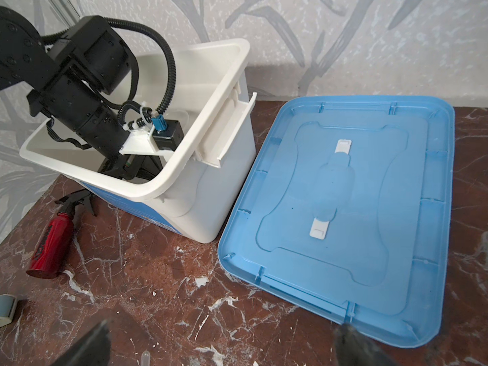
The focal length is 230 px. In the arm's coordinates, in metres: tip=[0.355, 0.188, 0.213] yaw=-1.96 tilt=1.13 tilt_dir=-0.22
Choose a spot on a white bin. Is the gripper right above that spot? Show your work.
White bin: pixel (186, 199)
Going straight down, the gripper lands at: (281, 361)
Error right in the picture ≈ -0.065 m
Error up in the picture ≈ 0.139 m
Picture right, in the arm's axes = (cos(yaw), sin(yaw)) = (cos(-1.96), sin(-1.96)) = (-0.379, -0.925)
Picture up, in the arm's axes = (-sin(yaw), cos(yaw)) = (0.925, -0.379)
Move = error right × picture right + error up × picture up = -0.065 × (-0.379, -0.925) + 0.139 × (0.925, -0.379) = (0.153, 0.007) m
New position = tip + move = (0.355, 0.188) + (0.153, 0.007) = (0.508, 0.195) m
Length of the move = √(0.153² + 0.007²) = 0.153 m
Lined up (within 0.02 m)? 0.153 ≥ 0.02, so no
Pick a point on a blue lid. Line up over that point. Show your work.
Blue lid: pixel (336, 231)
Going straight down, the gripper lands at: (281, 361)
Error right in the picture ≈ 0.094 m
Error up in the picture ≈ 0.129 m
Picture right, in the arm's axes = (cos(yaw), sin(yaw)) = (cos(-1.96), sin(-1.96)) = (-0.379, -0.925)
Picture up, in the arm's axes = (-sin(yaw), cos(yaw)) = (0.925, -0.379)
Move = error right × picture right + error up × picture up = 0.094 × (-0.379, -0.925) + 0.129 × (0.925, -0.379) = (0.084, -0.136) m
New position = tip + move = (0.355, 0.188) + (0.084, -0.136) = (0.439, 0.052) m
Length of the move = √(0.084² + (-0.136)²) = 0.160 m
Already lined up (within 0.02 m)? 0.160 ≥ 0.02, so no
